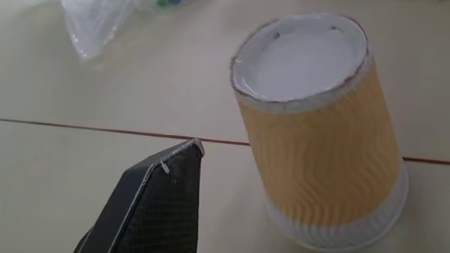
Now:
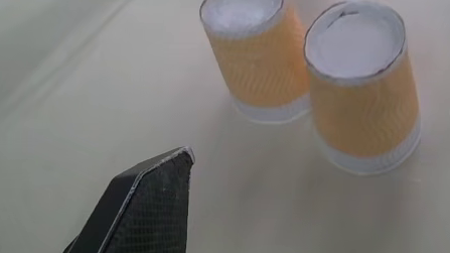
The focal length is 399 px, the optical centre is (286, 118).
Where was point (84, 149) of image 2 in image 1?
out of view
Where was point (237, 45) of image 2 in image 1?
moved
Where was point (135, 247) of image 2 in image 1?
on the gripper
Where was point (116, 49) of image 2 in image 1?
out of view
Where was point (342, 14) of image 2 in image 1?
moved
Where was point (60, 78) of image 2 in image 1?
out of view
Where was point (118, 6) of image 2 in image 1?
out of view
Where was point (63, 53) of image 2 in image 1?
out of view
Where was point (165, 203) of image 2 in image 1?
on the gripper
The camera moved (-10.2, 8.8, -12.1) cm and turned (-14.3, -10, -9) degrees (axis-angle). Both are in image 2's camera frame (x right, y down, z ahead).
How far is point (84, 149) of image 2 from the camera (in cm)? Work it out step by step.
Match in image 1: out of view, so can't triangulate
Estimated depth ≈ 30.1 cm
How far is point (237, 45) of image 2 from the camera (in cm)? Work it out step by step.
Match in image 1: it moved, so can't triangulate
Estimated depth ≈ 22.3 cm
